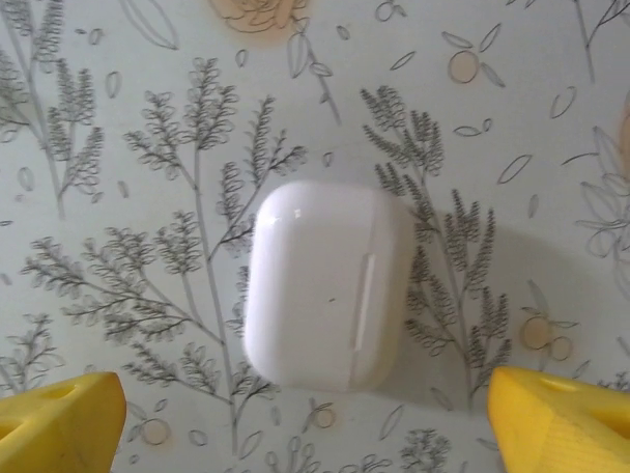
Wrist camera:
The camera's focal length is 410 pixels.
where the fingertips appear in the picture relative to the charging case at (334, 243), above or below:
below
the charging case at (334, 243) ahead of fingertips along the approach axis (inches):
1
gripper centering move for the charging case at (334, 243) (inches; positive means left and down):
[0, -1]
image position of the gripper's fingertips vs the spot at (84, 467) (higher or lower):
higher
